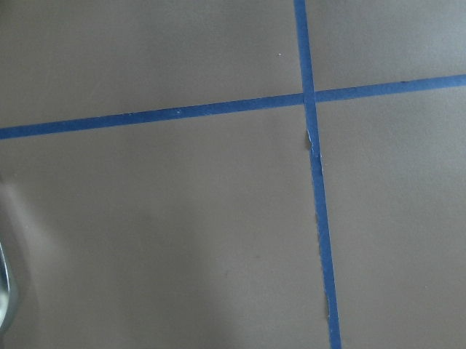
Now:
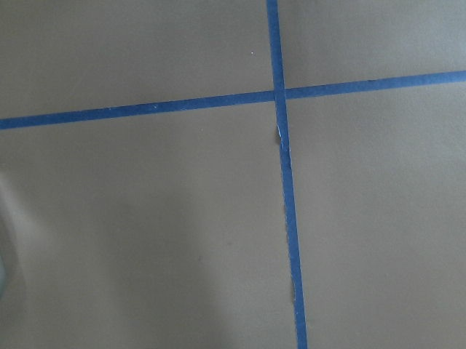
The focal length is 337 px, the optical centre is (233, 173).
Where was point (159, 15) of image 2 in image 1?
[181, 16]
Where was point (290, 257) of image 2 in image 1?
[323, 270]
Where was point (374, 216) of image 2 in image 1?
[411, 224]
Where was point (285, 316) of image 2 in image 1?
[318, 334]
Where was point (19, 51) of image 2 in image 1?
[34, 55]
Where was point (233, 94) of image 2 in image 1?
[260, 98]
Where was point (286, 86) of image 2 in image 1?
[316, 89]
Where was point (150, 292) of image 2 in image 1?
[173, 311]
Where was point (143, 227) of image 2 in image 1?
[165, 241]
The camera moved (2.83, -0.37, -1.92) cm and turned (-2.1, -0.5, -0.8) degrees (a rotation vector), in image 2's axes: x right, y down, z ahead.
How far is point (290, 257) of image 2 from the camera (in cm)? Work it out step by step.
Same point in image 1: (323, 270)
Lens distortion: small
Corrected for the turn = (323, 270) rotated by (2.1, 0.5, 0.8) degrees = (324, 258)
Parallax in x = 324 - 290 = 34 px
Pixels from centre = 324 - 233 = 91 px
Depth = (focal length · move right - pixels from centre · move ahead) / parallax = (337 · 2.83 - 91 · (-1.92)) / 34 = (953.71 - (-174.72)) / 34 = 1128.43 / 34 = 33.2 cm
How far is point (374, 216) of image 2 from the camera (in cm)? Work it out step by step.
Same point in image 1: (411, 224)
Lens distortion: small
Corrected for the turn = (411, 224) rotated by (2.1, 0.5, 0.8) degrees = (413, 214)
Parallax in x = 413 - 374 = 39 px
Pixels from centre = 413 - 233 = 180 px
Depth = (focal length · move right - pixels from centre · move ahead) / parallax = (337 · 2.83 - 180 · (-1.92)) / 39 = (953.71 - (-345.6)) / 39 = 1299.31 / 39 = 33.3 cm
